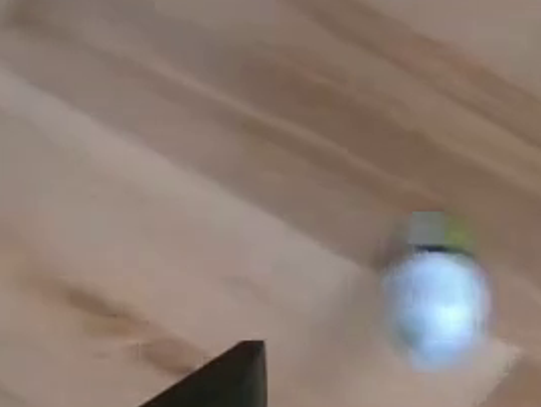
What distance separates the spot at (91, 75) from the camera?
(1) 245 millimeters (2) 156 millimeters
(2) 156 millimeters
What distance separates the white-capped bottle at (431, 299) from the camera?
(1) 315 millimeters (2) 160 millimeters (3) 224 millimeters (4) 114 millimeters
(4) 114 millimeters
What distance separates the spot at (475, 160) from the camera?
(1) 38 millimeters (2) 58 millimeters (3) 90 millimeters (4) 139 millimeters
(4) 139 millimeters
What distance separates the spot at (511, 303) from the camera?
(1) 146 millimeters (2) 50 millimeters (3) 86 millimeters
(1) 146 millimeters
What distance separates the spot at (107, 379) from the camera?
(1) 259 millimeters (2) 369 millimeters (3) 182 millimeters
(3) 182 millimeters
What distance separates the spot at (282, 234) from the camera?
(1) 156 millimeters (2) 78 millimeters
(1) 156 millimeters
